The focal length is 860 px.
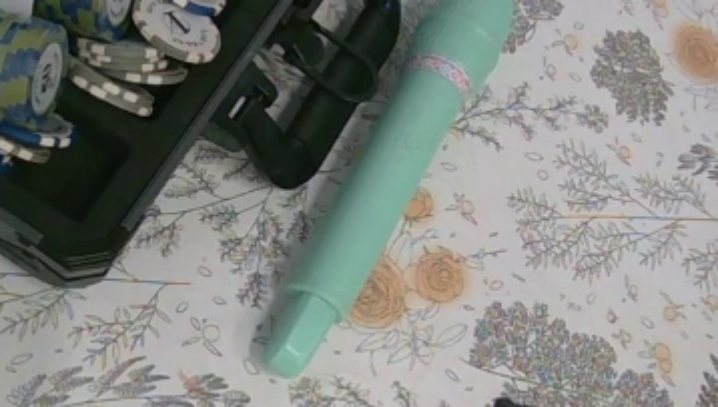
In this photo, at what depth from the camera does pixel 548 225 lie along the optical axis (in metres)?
0.488

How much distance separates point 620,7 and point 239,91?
0.287 metres

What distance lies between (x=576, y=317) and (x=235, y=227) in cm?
19.4

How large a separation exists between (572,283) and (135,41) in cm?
26.6

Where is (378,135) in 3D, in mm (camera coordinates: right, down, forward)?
(7, -32, 427)

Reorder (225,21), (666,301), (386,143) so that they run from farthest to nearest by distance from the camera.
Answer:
1. (666,301)
2. (386,143)
3. (225,21)

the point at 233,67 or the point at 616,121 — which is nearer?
the point at 233,67

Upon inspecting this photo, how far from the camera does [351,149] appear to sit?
1.481 ft

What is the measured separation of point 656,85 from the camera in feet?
1.827

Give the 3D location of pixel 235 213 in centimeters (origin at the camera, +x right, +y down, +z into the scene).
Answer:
(-6.0, 0.5, 41.3)

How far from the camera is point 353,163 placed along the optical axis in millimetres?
449

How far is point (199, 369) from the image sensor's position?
0.380m

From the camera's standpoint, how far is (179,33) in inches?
14.17

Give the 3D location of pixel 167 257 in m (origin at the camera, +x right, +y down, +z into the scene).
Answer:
(-0.089, 0.025, 0.391)

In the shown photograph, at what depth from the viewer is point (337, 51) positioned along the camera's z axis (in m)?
0.442

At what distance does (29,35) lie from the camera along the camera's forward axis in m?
0.306

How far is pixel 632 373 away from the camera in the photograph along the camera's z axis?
18.90 inches

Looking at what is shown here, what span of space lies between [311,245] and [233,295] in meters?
0.043

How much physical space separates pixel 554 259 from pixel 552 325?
0.037 metres

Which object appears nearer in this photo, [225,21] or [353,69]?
[225,21]

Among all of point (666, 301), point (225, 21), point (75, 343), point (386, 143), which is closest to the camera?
point (75, 343)

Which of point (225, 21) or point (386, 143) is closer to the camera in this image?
point (225, 21)

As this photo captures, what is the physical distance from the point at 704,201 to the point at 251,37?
306mm
